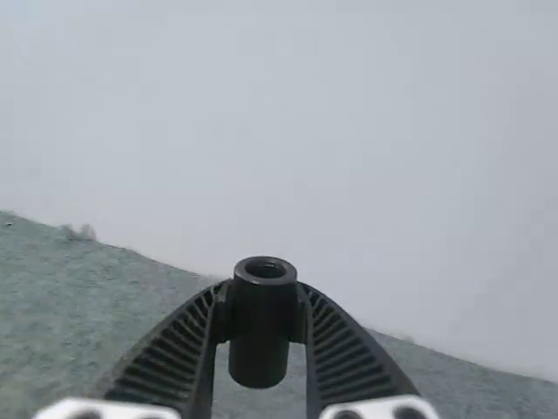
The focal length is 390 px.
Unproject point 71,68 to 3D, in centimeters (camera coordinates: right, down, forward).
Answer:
(-24.6, -16.6, 47.7)

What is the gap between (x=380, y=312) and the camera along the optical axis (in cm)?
45.8

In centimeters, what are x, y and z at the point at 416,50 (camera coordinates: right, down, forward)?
(12.7, -14.0, 35.6)

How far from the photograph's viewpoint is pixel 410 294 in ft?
1.452

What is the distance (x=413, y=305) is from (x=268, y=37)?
1.074 ft

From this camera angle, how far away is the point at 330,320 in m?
0.103

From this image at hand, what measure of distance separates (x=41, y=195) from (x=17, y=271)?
0.484 feet

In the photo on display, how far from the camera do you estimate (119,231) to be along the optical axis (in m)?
0.526

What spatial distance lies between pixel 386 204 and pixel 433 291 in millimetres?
112

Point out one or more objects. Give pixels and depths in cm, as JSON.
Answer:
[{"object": "sleeve", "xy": [262, 335], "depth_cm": 11.5}]

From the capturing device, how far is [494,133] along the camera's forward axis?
14.17 inches

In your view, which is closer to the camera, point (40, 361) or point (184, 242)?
point (40, 361)

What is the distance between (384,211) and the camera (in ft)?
1.379

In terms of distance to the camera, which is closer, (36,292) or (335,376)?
(335,376)

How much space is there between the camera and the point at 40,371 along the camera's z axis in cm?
30.6

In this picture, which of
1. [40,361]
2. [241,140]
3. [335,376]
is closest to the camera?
[335,376]

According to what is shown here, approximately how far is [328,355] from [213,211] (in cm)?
39.9

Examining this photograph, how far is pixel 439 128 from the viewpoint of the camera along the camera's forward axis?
14.72 inches
